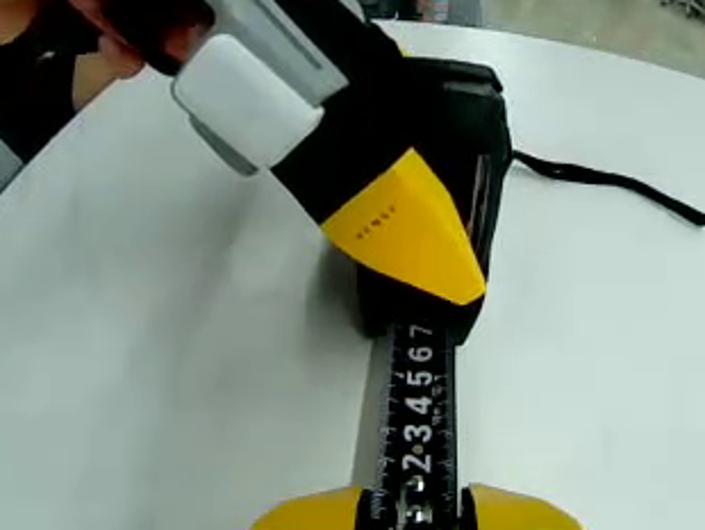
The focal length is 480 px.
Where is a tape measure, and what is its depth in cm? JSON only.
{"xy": [417, 483], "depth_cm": 11.9}
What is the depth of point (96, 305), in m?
0.172
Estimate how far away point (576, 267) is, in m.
0.212
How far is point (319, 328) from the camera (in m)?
0.177
